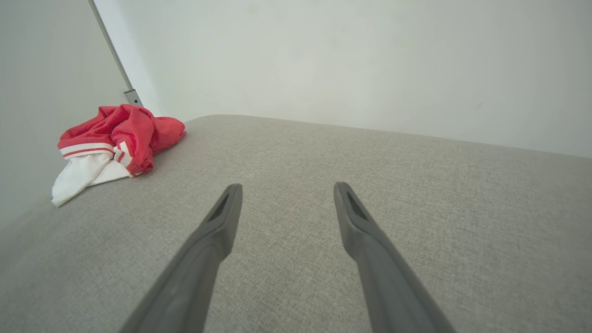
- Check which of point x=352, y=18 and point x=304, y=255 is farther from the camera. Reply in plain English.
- Looks like point x=352, y=18.
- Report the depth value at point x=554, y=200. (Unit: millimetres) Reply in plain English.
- Close to 167 mm.
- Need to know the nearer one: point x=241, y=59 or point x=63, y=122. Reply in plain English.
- That would be point x=241, y=59.
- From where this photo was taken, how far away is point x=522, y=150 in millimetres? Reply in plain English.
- Approximately 241 mm.
